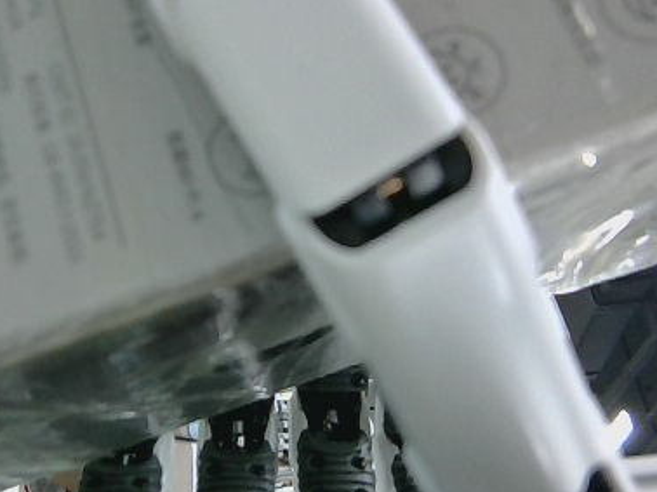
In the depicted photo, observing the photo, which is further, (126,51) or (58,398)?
(58,398)

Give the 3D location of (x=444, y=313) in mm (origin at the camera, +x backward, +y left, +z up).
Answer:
(-86, -12, -7)

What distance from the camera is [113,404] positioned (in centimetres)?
14.6

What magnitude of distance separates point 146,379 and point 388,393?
0.058 metres

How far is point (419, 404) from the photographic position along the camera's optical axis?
9.1cm

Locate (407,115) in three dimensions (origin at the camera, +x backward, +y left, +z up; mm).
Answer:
(-82, -8, 13)

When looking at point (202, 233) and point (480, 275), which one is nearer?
point (480, 275)

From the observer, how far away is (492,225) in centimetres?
8.0

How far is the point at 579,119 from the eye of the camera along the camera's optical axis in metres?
0.107

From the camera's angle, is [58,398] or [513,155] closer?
[513,155]

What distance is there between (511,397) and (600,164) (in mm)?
46

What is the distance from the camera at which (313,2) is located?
8.3 cm

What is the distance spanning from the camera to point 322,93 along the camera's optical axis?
0.282 ft

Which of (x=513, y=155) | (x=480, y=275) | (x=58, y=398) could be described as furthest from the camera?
(x=58, y=398)

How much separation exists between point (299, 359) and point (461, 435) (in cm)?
8.0

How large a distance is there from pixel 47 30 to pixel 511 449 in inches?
3.38

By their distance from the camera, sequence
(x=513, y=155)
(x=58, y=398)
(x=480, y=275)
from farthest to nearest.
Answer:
(x=58, y=398), (x=513, y=155), (x=480, y=275)

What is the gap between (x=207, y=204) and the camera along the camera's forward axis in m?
0.107

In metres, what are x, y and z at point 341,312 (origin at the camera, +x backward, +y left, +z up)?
(-0.095, -0.001, -0.008)

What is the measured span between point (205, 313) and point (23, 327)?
0.026 metres

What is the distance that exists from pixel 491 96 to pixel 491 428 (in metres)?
0.048

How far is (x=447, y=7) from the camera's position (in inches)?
4.39

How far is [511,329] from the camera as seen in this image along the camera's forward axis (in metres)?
0.079
